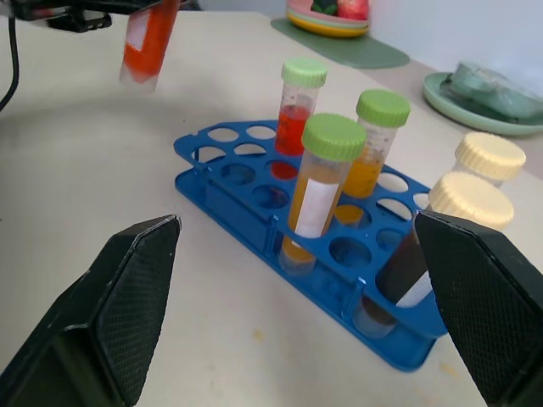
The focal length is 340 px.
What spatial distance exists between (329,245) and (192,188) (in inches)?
5.78

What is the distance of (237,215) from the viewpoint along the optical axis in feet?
0.859

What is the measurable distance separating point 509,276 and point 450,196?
0.330 ft

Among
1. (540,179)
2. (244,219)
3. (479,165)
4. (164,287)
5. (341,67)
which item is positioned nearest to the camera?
(164,287)

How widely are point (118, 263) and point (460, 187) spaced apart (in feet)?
0.502

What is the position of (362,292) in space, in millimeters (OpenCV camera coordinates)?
(60, 56, 209)

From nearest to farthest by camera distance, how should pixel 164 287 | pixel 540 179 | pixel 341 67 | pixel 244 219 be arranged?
1. pixel 164 287
2. pixel 244 219
3. pixel 540 179
4. pixel 341 67

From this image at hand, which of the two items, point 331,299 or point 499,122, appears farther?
point 499,122

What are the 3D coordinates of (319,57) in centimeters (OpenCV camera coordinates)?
(10.4, -28.9, 65.9)

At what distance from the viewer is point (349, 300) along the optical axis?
219mm

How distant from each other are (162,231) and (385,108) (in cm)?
18.8

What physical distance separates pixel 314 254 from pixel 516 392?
0.157 meters

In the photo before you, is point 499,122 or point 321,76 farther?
point 499,122

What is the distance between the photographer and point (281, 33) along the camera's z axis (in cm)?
74.5

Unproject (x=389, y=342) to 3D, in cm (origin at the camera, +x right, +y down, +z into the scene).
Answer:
(8.2, 9.3, 22.0)

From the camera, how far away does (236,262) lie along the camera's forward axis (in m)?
0.259

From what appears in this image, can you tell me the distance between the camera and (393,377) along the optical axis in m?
0.206

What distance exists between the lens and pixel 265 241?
0.247 meters

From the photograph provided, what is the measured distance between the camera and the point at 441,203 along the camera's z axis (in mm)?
158

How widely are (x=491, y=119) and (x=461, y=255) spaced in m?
0.507

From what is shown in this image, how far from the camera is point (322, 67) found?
265 mm

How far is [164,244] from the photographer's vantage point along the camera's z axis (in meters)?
0.087
